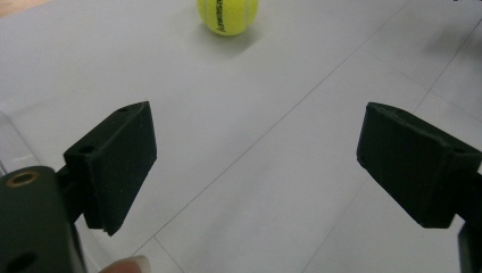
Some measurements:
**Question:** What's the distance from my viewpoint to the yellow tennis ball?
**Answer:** 9.8 inches.

